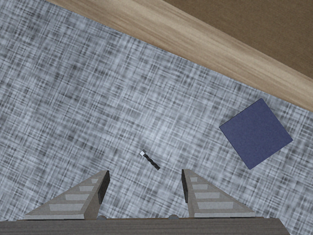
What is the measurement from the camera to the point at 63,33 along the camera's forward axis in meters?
0.275

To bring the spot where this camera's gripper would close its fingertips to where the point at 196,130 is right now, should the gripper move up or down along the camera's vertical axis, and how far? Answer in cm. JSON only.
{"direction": "up", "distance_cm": 2.6}

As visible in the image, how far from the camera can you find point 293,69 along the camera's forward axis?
0.258 m

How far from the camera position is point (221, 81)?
0.260 metres

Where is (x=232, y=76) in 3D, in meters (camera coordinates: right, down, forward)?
(0.096, -0.052, 0.261)

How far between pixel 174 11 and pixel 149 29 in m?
0.041

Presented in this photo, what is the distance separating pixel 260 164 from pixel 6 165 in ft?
1.070

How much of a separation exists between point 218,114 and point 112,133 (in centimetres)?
13.6

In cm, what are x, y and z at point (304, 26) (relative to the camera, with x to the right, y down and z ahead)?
(73.1, -45.0, 101.9)

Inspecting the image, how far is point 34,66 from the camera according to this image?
0.275 metres

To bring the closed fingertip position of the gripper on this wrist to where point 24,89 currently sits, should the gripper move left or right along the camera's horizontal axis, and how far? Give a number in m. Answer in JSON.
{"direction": "left", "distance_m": 0.168}

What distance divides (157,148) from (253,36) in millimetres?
1013

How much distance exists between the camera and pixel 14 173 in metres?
0.269

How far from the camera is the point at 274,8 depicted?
1.032 m

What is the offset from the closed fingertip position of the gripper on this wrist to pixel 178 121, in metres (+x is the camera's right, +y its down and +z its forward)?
(0.036, -0.037, 0.110)

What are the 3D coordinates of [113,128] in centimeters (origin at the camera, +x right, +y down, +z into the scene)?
(-5.5, 1.4, 26.5)

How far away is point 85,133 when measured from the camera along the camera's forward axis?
266 mm

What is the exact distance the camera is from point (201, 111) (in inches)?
10.22

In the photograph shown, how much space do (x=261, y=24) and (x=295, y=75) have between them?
94.7 centimetres

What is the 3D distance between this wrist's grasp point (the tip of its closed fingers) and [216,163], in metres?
0.134

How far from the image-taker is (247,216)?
0.336 ft

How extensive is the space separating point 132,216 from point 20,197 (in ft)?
0.485
